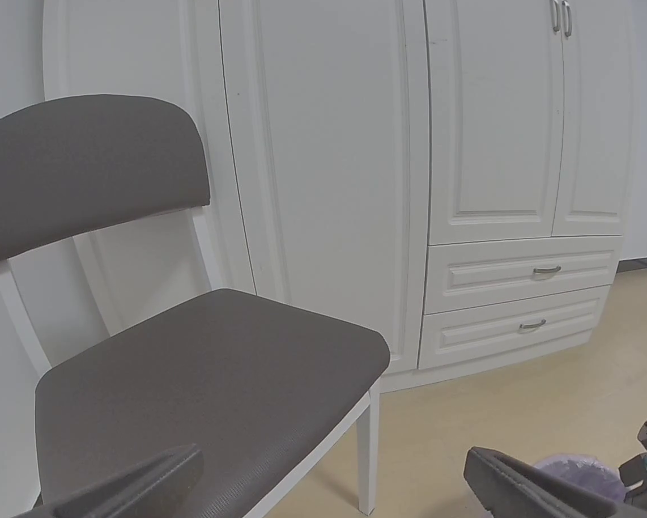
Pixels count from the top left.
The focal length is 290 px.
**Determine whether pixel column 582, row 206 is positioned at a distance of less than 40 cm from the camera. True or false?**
False.

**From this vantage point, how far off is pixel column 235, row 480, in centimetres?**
17.2 cm.

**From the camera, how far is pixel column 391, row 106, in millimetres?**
561 mm.

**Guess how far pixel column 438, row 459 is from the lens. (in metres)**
0.563 m.

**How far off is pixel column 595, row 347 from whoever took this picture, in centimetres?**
85.1 cm.

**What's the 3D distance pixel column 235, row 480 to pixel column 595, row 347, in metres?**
1.334 m.

